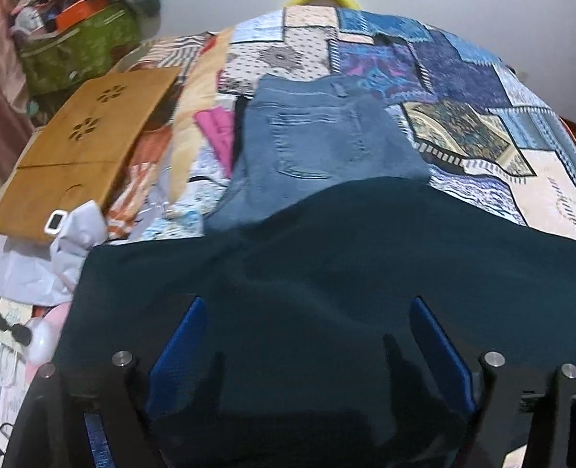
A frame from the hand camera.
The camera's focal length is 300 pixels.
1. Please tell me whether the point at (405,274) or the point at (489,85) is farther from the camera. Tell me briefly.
The point at (489,85) sits farther back.
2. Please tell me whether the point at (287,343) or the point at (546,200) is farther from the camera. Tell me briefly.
The point at (546,200) sits farther back.
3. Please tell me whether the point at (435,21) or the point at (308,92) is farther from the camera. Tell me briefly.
The point at (435,21) sits farther back.
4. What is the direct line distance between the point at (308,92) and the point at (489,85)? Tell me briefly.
It comes to 0.433 m.
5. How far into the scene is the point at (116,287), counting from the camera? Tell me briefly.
Approximately 0.237 m.
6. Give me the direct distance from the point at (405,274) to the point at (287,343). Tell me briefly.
approx 0.094 m
